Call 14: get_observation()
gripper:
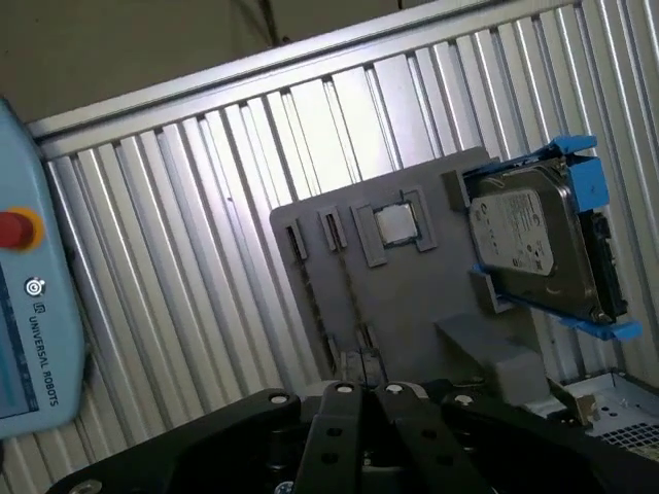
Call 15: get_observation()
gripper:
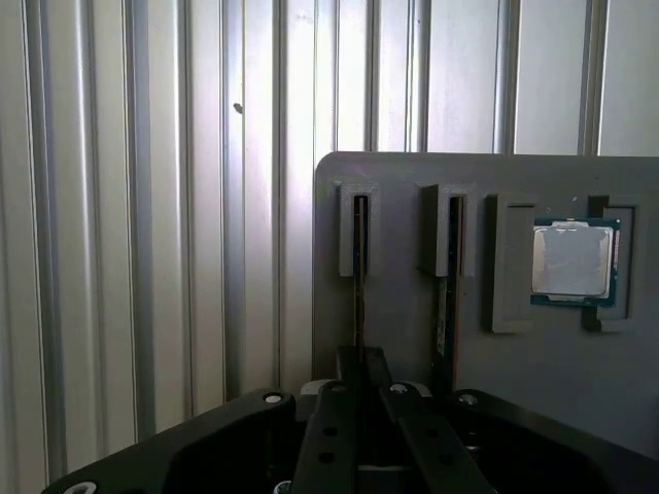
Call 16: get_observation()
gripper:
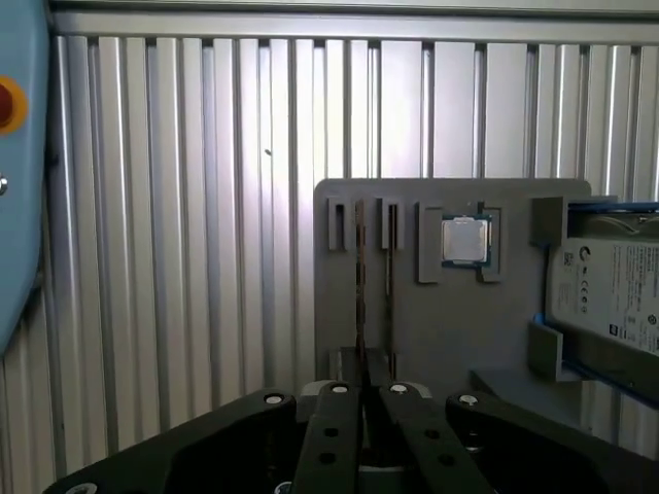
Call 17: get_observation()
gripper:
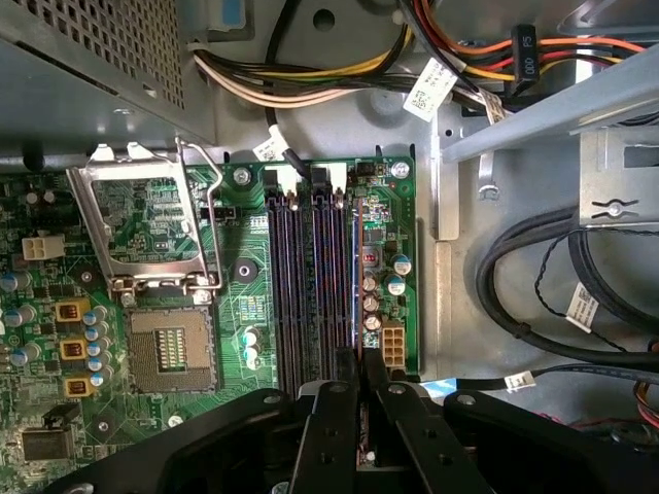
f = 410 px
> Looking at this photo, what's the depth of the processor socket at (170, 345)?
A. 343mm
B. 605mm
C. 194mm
C. 194mm
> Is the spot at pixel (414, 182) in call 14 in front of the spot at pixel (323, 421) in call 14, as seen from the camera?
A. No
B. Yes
A. No
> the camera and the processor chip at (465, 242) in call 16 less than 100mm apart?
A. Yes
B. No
B. No
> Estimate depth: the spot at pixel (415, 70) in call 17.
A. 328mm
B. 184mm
B. 184mm
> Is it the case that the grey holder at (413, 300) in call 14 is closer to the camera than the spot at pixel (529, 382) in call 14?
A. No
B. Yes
A. No
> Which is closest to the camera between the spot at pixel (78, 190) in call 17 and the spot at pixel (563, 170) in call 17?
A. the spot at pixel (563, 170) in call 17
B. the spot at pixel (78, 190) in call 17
B. the spot at pixel (78, 190) in call 17
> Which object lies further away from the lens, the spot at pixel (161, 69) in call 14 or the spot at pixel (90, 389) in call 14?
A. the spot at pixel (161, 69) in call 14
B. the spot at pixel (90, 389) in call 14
A. the spot at pixel (161, 69) in call 14
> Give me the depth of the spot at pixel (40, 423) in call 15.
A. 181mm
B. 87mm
A. 181mm
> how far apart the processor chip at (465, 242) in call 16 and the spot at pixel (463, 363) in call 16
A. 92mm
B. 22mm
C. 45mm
A. 92mm
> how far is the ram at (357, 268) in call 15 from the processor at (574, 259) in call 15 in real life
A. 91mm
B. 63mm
A. 91mm
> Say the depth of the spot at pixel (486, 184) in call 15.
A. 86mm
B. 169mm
B. 169mm
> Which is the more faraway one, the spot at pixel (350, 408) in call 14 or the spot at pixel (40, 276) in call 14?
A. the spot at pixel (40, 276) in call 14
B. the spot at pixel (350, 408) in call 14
A. the spot at pixel (40, 276) in call 14
